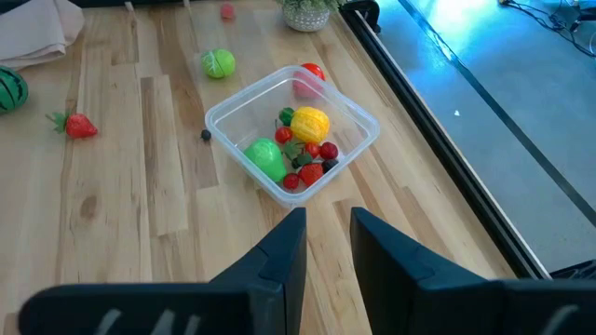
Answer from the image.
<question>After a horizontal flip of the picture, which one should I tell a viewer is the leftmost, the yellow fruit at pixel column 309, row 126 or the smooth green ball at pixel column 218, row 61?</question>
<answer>The yellow fruit.</answer>
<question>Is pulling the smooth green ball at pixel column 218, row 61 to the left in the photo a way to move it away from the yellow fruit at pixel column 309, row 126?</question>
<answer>Yes.</answer>
